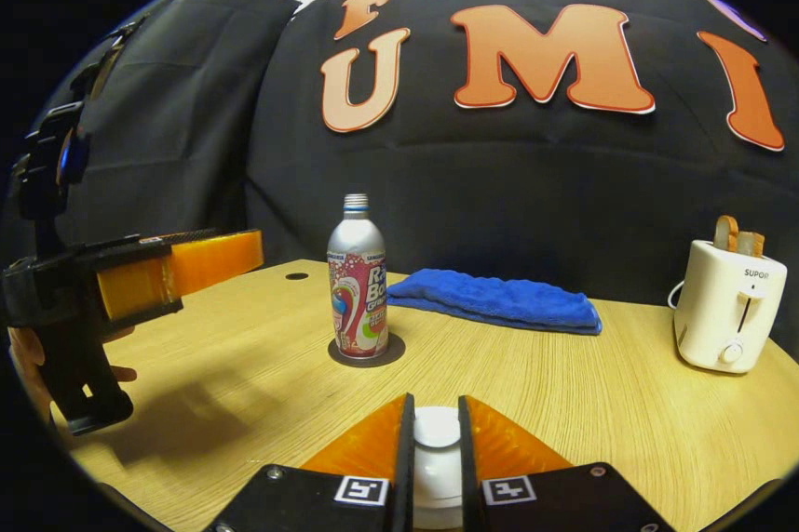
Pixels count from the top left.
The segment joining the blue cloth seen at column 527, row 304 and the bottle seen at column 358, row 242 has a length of 0.283 meters.
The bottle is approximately 0.056 meters in width.
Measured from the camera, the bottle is 0.270 meters away.
